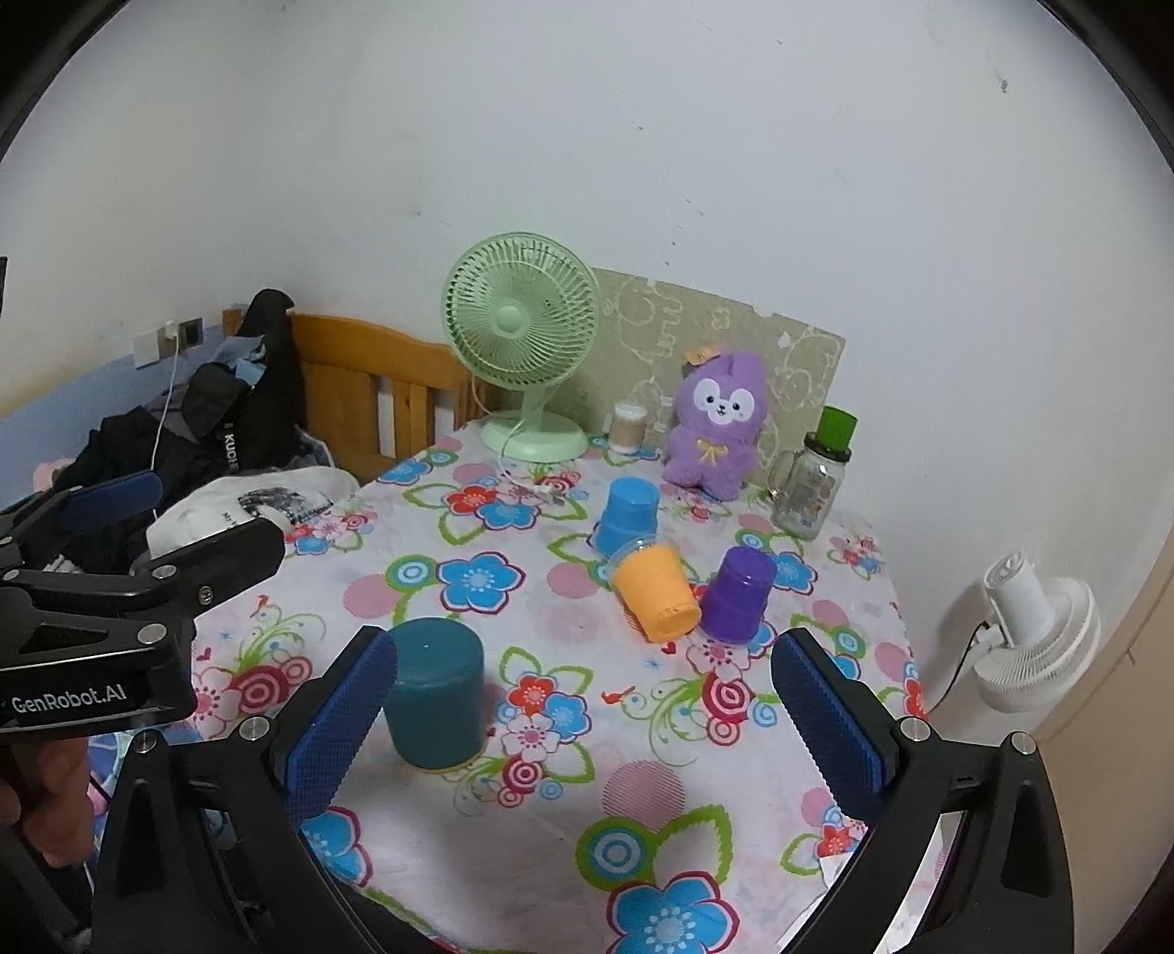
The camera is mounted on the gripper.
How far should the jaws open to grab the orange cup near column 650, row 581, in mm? around 61 millimetres
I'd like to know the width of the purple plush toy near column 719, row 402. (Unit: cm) around 12.4 centimetres
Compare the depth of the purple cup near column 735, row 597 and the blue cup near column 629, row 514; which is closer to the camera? the purple cup
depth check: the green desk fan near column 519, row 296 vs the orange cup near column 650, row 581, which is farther the green desk fan
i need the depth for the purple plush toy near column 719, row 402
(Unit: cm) around 62.6 centimetres
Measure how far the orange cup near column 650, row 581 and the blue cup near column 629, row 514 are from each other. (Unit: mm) around 89 millimetres
